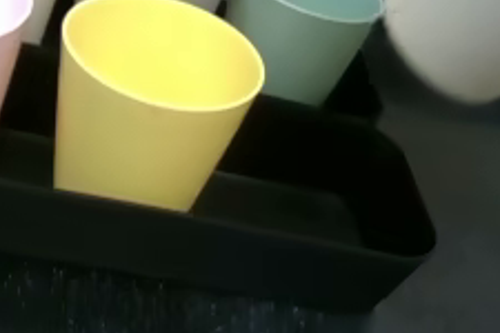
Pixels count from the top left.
[request] How wide is the yellow cup at pixel (x=163, y=72), for grasping purposes?
[reply] 7.0 centimeters
[request] How far does the black tray at pixel (x=247, y=249) lie from the point of view of this shot?
[reply] 30.0 centimeters
